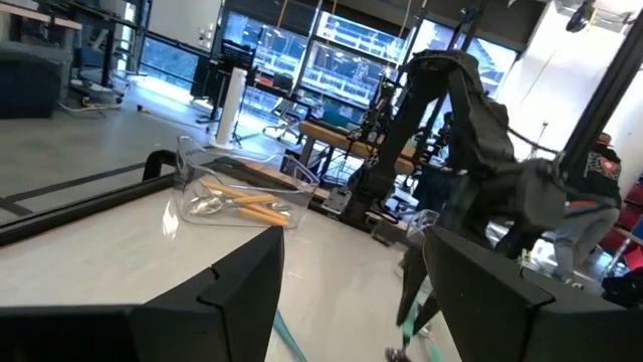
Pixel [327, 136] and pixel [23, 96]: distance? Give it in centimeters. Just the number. 248.4
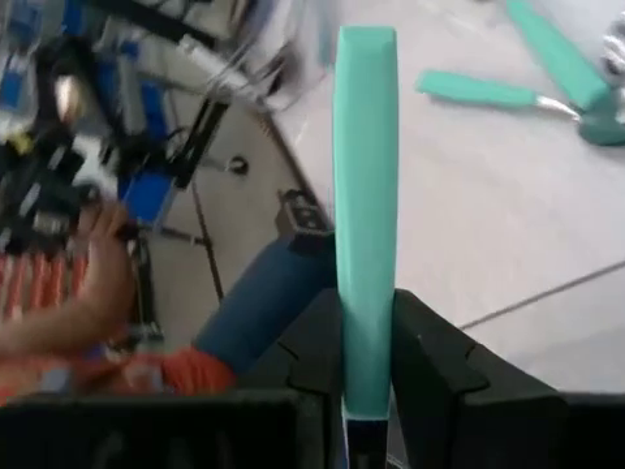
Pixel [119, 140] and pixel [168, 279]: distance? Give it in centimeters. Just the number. 271.3
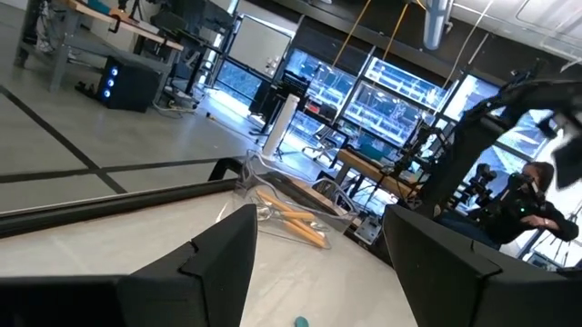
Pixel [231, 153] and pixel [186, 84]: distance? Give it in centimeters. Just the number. 146.5
